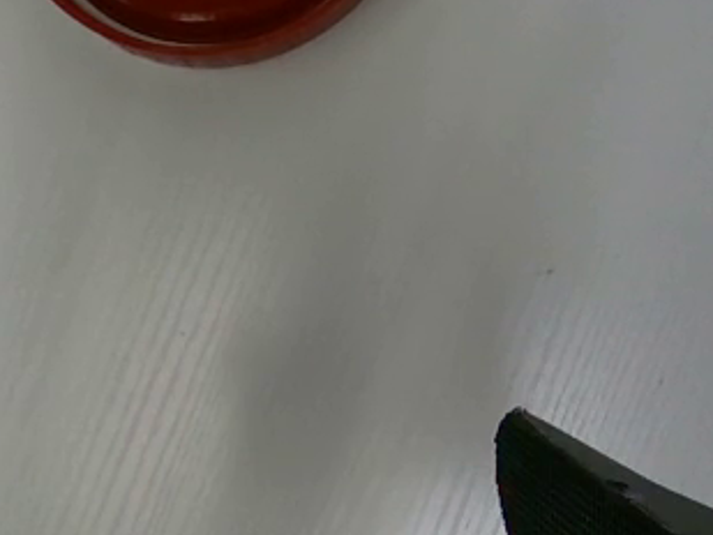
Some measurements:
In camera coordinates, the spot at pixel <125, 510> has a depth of 251 mm.
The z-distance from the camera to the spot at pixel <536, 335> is 248 mm.
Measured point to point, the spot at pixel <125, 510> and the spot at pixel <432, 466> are 88 mm apart.
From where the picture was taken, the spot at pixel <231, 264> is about 251 mm away.
